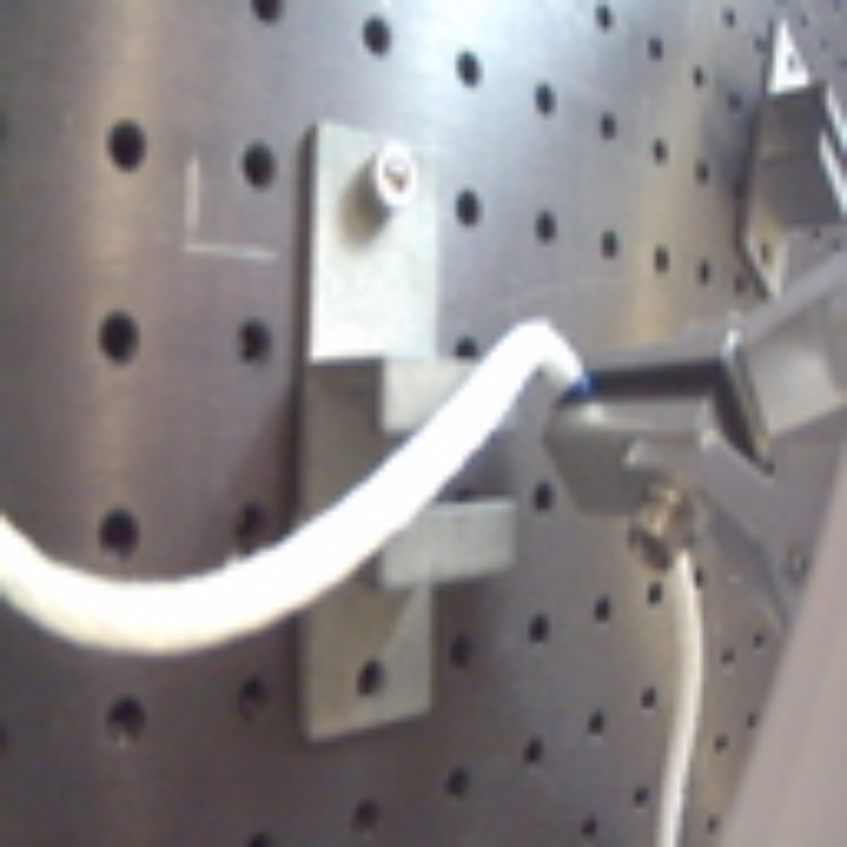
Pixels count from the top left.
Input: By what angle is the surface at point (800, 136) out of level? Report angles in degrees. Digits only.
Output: 86
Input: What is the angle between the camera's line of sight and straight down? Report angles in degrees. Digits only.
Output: 36
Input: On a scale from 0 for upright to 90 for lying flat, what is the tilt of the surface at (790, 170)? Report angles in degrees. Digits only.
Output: 2
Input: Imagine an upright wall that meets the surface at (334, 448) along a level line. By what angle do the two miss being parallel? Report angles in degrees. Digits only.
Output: 89
